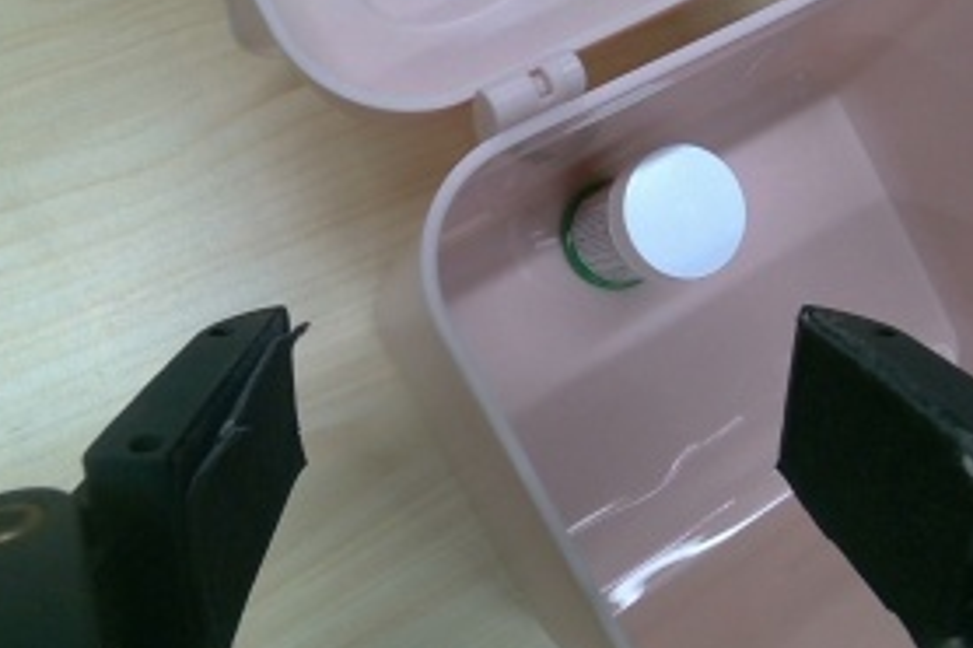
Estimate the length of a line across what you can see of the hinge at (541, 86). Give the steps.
Actual size ≈ 2.1 cm
Edges: (478, 117), (583, 67)
Apparent size = √((583 − 478)² + (117 − 67)²) = 116 px
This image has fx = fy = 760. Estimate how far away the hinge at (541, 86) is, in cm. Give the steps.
Distance from the camera = focal length × actual size ÷ apparent size = 760 × 2.1 ÷ 116 = 13.8 cm
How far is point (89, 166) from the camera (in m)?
0.240
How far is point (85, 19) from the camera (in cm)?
24.2
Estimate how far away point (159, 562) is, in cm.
6.9
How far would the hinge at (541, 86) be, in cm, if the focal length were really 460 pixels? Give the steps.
Distance from the camera = focal length × actual size ÷ apparent size = 460 × 2.1 ÷ 116 = 8.3 cm
